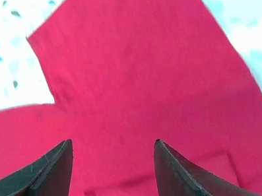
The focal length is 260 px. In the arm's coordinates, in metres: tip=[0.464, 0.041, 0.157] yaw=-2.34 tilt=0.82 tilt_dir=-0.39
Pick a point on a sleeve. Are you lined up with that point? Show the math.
Sleeve: at (142, 52)
Where the gripper would land if it went straight down: (162, 116)
Offset right in the image ≈ -0.022 m
Offset up in the image ≈ 0.068 m
Image right, in the arm's axes = (cos(yaw), sin(yaw)) = (cos(-2.34), sin(-2.34)) = (-0.696, -0.718)
Image up, in the arm's axes = (-sin(yaw), cos(yaw)) = (0.718, -0.696)
Move = offset right × image right + offset up × image up = -0.022 × (-0.696, -0.718) + 0.068 × (0.718, -0.696) = (0.064, -0.032) m
New position = tip + move = (0.464, 0.041) + (0.064, -0.032) = (0.528, 0.009) m
Distance to move = √(0.064² + (-0.032)²) = 0.072 m
Lined up (within 0.02 m)? 0.072 ≥ 0.02, so no
